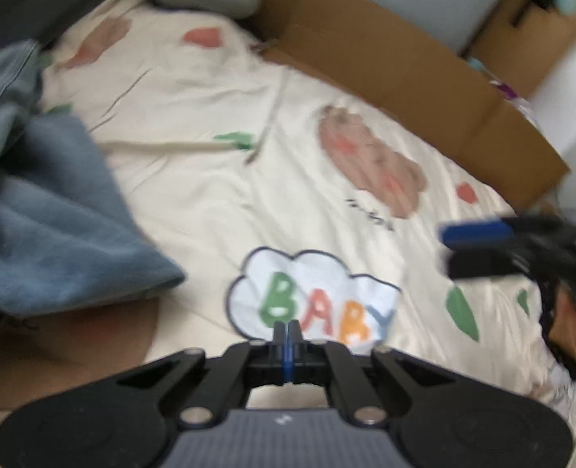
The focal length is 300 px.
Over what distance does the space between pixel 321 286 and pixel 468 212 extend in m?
0.36

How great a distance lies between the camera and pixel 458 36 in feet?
1.52

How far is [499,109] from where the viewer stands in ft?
1.49

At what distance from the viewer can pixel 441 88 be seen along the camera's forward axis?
509mm

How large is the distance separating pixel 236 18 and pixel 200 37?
0.453ft

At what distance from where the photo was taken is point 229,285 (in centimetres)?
21.9

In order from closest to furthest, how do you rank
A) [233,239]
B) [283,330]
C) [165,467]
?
1. [165,467]
2. [283,330]
3. [233,239]

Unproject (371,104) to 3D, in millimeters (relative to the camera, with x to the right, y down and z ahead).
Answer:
(189, -297, 608)

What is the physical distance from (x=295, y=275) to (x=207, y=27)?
0.43 metres

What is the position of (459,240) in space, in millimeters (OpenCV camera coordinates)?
(125, 3, 191)

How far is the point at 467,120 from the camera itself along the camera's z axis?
514 millimetres

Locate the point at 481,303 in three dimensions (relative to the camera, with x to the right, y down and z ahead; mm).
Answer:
(262, 88, 327)

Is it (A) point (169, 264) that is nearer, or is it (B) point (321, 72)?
(A) point (169, 264)

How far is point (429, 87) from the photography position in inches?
20.52

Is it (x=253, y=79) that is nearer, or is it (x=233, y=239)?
(x=233, y=239)

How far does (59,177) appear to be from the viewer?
0.17m

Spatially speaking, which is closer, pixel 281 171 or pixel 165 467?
pixel 165 467

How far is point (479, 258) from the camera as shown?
182mm

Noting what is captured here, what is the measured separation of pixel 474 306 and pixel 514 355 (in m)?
0.11

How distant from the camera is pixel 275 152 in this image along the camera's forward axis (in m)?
0.33

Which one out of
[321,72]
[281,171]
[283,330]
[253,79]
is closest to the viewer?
[283,330]

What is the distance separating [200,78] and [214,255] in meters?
0.27

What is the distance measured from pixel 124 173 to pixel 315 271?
7.79 inches
